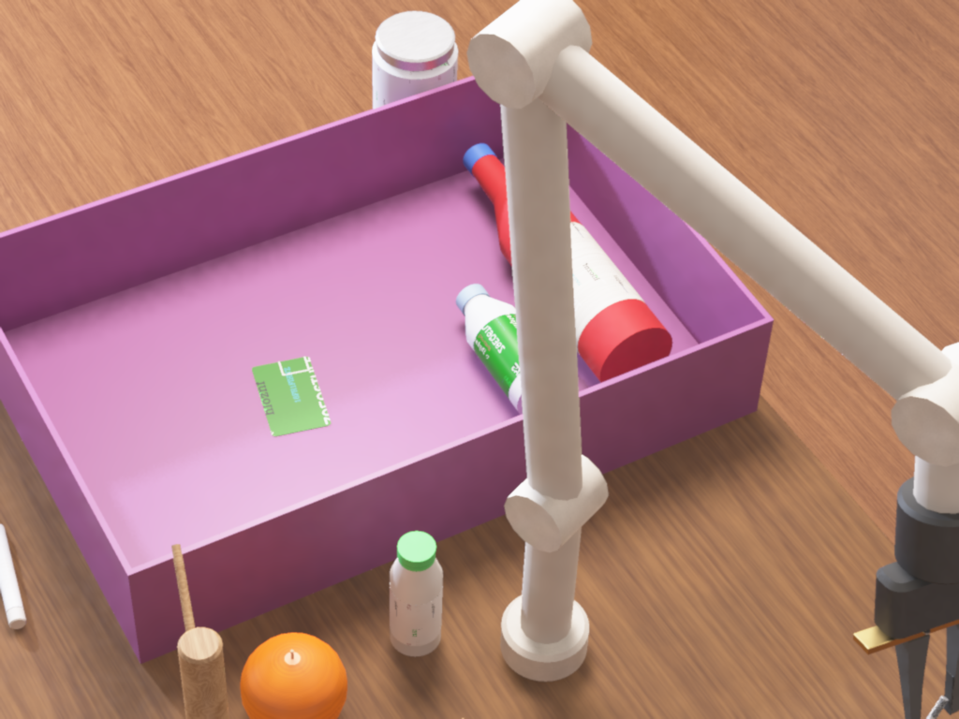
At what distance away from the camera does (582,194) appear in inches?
86.56

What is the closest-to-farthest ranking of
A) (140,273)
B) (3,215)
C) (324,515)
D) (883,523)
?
1. (324,515)
2. (140,273)
3. (883,523)
4. (3,215)

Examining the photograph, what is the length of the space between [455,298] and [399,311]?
56 millimetres

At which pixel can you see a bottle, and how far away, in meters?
(416, 596), 1.778 meters

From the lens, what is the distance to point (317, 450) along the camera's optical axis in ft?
6.496

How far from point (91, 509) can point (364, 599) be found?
0.806 feet

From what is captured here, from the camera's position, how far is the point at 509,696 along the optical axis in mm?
1816

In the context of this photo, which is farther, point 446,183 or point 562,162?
point 446,183

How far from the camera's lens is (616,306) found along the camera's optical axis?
200.4 cm

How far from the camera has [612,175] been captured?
2.121 m

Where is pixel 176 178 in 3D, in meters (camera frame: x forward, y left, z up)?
(2.039, 0.275, 0.165)

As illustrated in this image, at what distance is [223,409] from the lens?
2.009 meters

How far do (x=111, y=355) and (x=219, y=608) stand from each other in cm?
32.7

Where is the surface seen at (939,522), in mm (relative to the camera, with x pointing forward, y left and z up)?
(1437, -295, -105)

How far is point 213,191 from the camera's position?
2073mm

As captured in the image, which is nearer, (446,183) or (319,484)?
(319,484)

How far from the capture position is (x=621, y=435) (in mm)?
1948

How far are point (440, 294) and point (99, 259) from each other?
1.043ft
